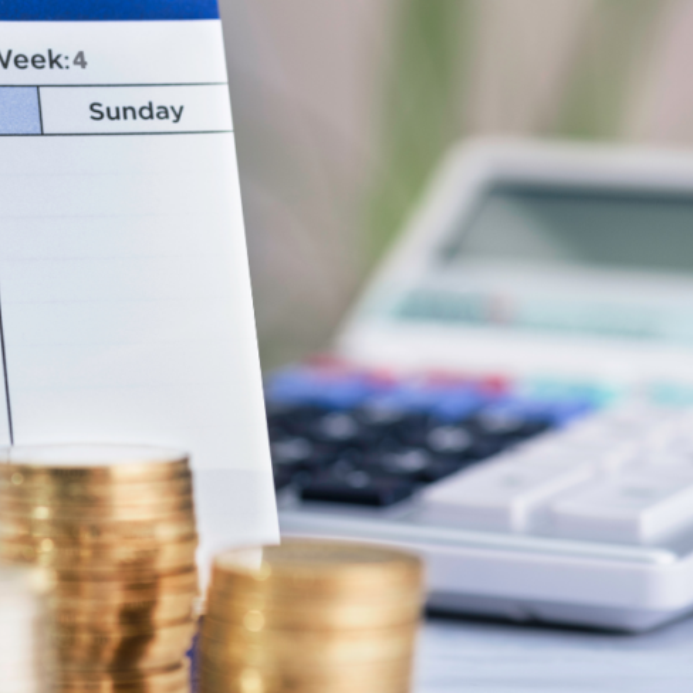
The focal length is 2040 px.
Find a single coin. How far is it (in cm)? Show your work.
Location: (315, 568)
Edge pixels: (215, 570), (421, 568)
Size in pixels = sqrt((421 - 215)^2 + (570 - 568)^2) = 206 px
Real size ≈ 2.1 cm
Depth = focal length * real size / size in pixels = 2040 * 2.1 / 206 = 20.8 cm
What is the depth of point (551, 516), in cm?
28.7
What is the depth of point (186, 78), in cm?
24.5
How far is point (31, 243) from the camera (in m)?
0.239
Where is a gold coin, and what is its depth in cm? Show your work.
Location: (308, 614)
Edge pixels: (203, 611), (419, 614)
Size in pixels = sqrt((419 - 203)^2 + (614 - 611)^2) = 216 px
Real size ≈ 2.2 cm
Depth = focal length * real size / size in pixels = 2040 * 2.2 / 216 = 20.8 cm
